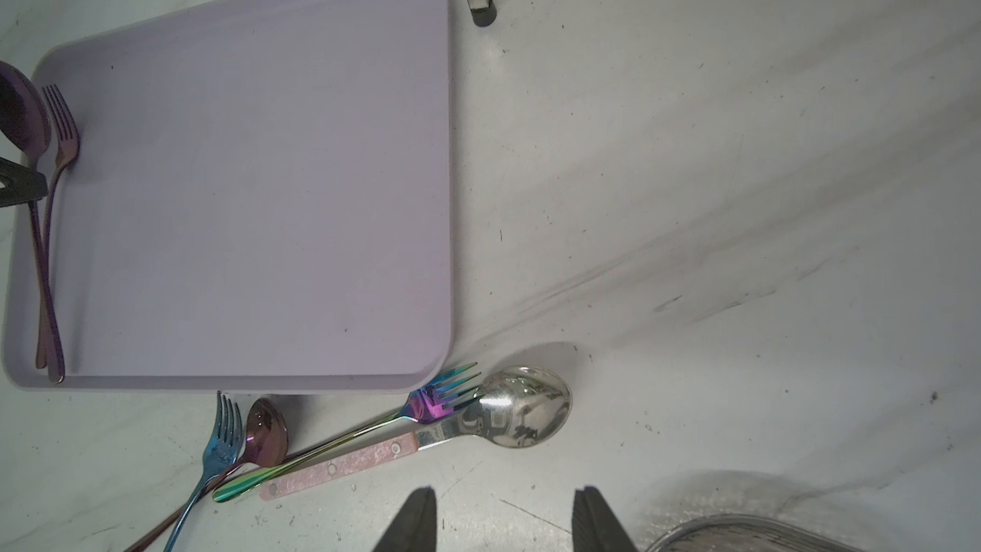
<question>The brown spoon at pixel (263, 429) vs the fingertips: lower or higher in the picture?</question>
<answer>The brown spoon at pixel (263, 429) is higher in the picture.</answer>
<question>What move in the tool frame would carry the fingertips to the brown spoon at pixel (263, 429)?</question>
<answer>It's 15.7 cm left, 8.4 cm down and 10.9 cm forward.</answer>
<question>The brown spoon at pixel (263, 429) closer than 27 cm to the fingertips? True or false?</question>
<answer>True.</answer>
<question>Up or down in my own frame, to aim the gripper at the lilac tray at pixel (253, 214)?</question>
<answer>For pointing at the lilac tray at pixel (253, 214), the required vertical shift in the tool frame is up.</answer>
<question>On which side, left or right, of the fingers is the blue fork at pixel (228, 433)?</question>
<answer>That's left.</answer>
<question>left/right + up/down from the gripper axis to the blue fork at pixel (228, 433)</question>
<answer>Aligning the claw with the blue fork at pixel (228, 433) in the tool frame takes 18.8 cm left and 9.5 cm down.</answer>
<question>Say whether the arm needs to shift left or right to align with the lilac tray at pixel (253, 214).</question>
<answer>I'd say left.</answer>
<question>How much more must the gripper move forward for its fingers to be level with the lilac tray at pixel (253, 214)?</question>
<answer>19.2 cm from the fingertips.</answer>
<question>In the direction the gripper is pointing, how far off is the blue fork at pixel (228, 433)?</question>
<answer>I'd say 11.6 cm.</answer>
